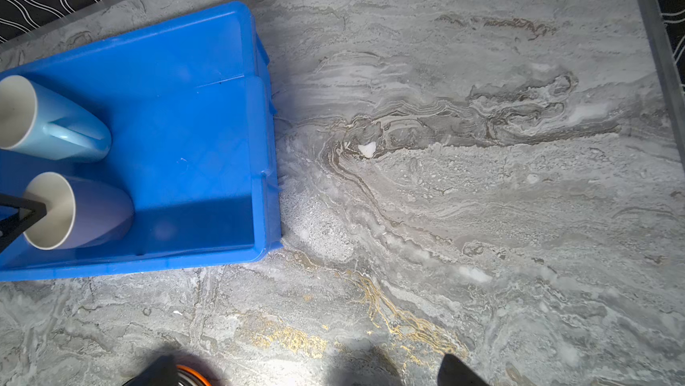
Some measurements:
From the light blue mug @ (x=38, y=124), the jaws are off to the right as seen in the photo.
To avoid the bright blue plastic bin @ (x=173, y=82), the gripper should sidestep right.
The vertical direction in the image that takes the gripper toward the bright blue plastic bin @ (x=173, y=82) is up.
